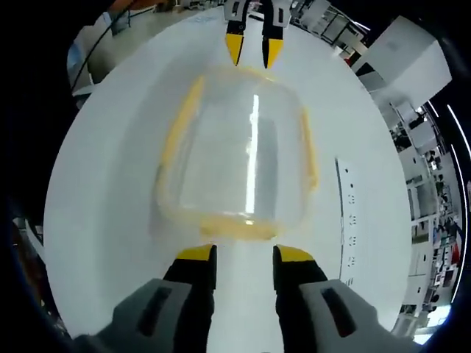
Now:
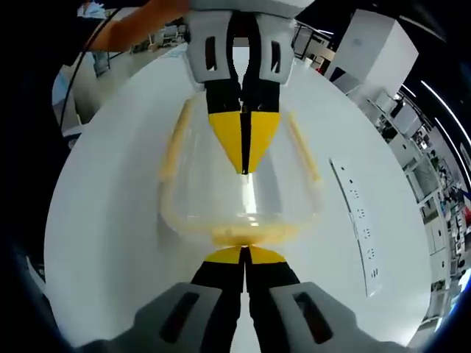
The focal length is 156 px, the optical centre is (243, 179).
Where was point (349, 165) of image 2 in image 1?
[354, 168]
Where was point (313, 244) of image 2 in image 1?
[298, 241]
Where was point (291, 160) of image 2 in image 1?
[297, 152]
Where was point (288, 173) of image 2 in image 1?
[290, 165]
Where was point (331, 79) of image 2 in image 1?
[357, 73]
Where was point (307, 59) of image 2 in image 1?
[337, 48]
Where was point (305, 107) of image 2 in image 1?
[324, 98]
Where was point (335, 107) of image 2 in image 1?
[355, 103]
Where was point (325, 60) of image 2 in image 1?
[356, 53]
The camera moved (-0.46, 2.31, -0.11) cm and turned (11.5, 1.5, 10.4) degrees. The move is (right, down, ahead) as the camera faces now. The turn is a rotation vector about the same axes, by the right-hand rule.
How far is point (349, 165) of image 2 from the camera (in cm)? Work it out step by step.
Same point in image 1: (354, 168)
Lens distortion: too large to triangulate
Estimated depth ~ 31.3 cm
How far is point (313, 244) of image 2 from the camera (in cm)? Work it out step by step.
Same point in image 1: (298, 241)
Lens distortion: too large to triangulate
Estimated depth ~ 18.9 cm
